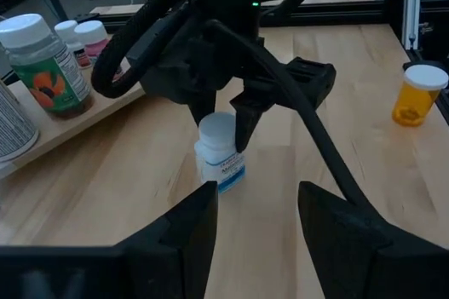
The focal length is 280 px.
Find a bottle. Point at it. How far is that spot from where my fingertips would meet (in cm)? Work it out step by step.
Where the fingertips would meet: at (262, 196), depth ~ 11.0 cm
Bottle: at (221, 163), depth ~ 27.5 cm
Forward = object depth - fingertip depth = 27.5 - 11.0 = 16.5 cm
Right of the fingertips ~ -2.6 cm
Down from the fingertips ~ -0.4 cm
Distance = sqrt(forward**2 + right**2 + down**2) = sqrt(16.5**2 + (-2.6)**2 + (-0.4)**2) = 16.7 cm
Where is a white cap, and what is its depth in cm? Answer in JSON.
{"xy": [22, 30], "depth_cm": 28.0}
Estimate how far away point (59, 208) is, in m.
0.318
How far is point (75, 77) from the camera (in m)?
0.342
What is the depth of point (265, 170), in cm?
33.0
